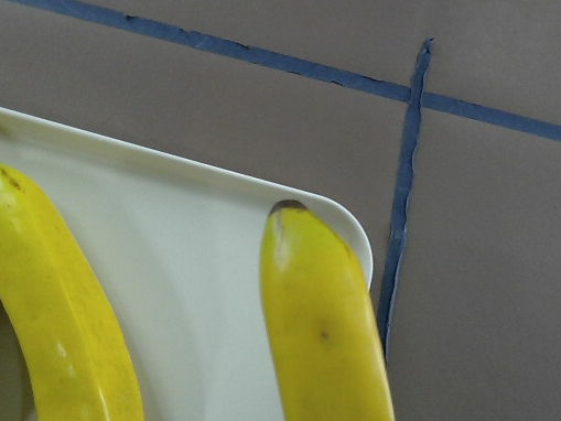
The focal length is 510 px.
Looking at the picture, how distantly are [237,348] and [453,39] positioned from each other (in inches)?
8.59

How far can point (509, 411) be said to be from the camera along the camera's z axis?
10.19 inches

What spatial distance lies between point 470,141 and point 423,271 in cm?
8.2

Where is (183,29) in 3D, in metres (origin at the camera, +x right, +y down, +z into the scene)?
(-0.053, -0.100, 0.286)

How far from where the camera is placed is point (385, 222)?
0.274 metres

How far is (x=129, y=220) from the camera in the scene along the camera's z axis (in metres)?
0.257

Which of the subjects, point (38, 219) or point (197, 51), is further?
point (197, 51)

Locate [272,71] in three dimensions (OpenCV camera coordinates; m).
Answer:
(-0.004, -0.078, 0.287)

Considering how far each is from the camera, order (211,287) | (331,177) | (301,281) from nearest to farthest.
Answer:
1. (301,281)
2. (211,287)
3. (331,177)

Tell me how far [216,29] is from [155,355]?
17.6cm

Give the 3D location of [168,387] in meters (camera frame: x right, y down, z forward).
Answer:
(-0.052, 0.083, 0.242)

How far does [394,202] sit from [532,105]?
0.110 metres

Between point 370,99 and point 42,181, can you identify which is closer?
point 42,181

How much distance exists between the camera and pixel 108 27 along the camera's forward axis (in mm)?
282

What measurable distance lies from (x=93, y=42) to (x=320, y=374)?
224 mm

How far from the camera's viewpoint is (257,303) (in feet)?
0.837

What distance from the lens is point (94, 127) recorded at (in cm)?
26.8

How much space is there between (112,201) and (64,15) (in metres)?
0.106

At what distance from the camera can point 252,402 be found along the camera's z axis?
245 millimetres

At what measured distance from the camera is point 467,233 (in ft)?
0.913

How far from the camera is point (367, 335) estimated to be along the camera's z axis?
142 millimetres

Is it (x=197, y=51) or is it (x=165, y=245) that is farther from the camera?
(x=197, y=51)

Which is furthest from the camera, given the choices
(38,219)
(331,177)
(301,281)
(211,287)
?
(331,177)
